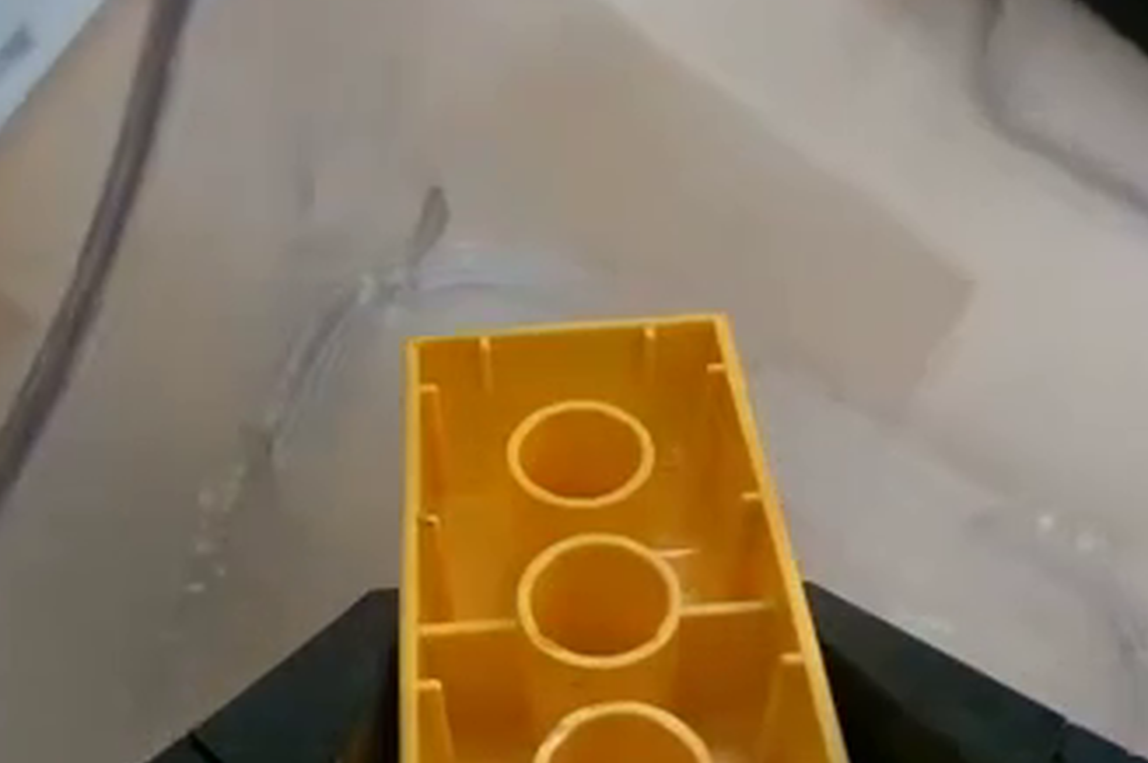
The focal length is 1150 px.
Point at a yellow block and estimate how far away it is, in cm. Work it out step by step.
Pixel: (617, 729)
Opposite edges: (401, 687), (817, 657)
Apparent span = √((817 − 401)² + (687 − 657)²) = 417 px
Actual span ≈ 3.1 cm
Distance = focal length × actual span ÷ apparent span = 1150 × 3.1 ÷ 417 = 8.5 cm
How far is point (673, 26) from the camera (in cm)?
17.8
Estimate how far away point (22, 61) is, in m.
0.146
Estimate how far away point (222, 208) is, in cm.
16.0
